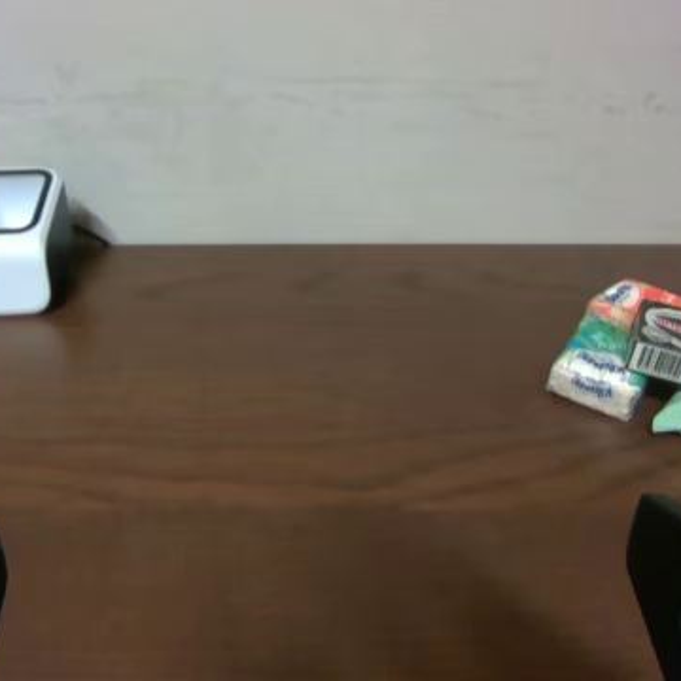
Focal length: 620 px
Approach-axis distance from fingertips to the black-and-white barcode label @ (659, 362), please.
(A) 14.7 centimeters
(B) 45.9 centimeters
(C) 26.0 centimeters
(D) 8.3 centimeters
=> C
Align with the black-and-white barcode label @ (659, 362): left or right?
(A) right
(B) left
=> A
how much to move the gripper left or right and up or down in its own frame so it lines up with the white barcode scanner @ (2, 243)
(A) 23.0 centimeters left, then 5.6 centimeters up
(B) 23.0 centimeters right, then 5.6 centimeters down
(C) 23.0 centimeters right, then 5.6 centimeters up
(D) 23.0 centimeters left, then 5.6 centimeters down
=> D
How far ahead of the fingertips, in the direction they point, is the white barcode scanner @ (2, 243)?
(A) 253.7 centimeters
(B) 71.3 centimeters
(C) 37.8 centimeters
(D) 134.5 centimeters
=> C
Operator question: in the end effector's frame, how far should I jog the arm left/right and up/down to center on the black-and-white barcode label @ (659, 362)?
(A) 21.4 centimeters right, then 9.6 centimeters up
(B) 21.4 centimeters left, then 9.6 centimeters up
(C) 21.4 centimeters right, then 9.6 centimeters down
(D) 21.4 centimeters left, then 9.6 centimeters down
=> C
